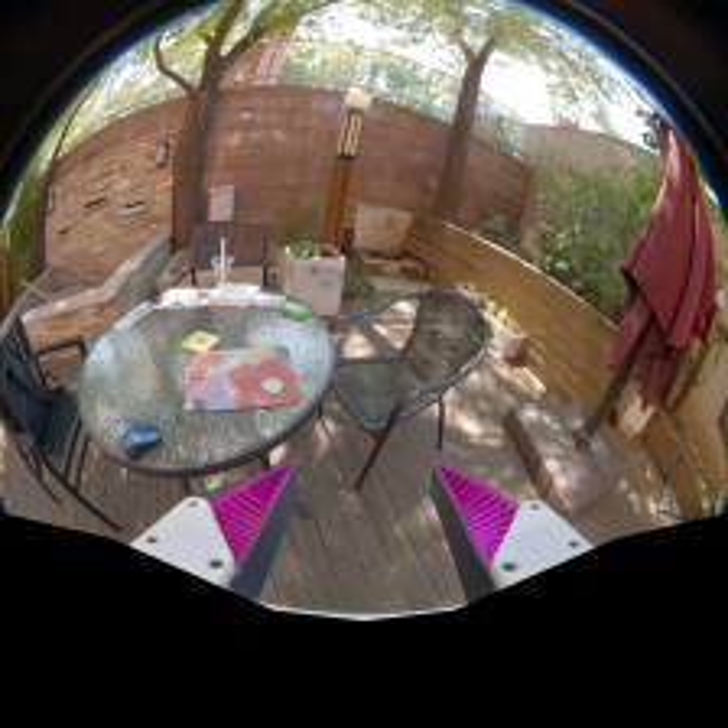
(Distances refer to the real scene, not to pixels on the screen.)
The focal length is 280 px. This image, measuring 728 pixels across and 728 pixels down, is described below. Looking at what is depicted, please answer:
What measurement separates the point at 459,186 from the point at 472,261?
1.218 m

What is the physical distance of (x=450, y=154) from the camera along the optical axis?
9.287 feet

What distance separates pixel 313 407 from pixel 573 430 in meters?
1.804

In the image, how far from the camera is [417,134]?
297.3 cm

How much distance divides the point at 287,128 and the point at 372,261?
2.138 m

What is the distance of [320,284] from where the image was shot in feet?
7.043

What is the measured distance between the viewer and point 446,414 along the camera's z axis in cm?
171.0

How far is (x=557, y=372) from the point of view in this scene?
81.19 inches

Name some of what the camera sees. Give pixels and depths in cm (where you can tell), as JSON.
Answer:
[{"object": "dark mesh chair", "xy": [414, 349]}, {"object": "pink mat", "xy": [245, 381], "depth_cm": 60.2}, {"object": "brick wall", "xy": [277, 157], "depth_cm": 270.9}, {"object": "wooden deck", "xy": [489, 440], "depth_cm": 157.2}]

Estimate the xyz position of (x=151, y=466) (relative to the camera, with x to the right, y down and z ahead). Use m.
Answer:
(-0.388, 0.188, 0.378)

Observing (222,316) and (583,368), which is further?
(583,368)

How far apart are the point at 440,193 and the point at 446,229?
2.042 feet

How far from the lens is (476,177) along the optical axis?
3.639 metres

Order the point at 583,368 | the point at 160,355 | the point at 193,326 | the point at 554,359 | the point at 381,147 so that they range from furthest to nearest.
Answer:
the point at 381,147 → the point at 554,359 → the point at 583,368 → the point at 193,326 → the point at 160,355

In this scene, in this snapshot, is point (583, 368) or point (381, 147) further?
point (381, 147)

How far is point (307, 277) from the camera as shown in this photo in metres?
2.066

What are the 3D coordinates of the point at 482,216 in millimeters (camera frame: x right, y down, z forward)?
(2042, -2542, 4137)

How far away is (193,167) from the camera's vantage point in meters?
2.172
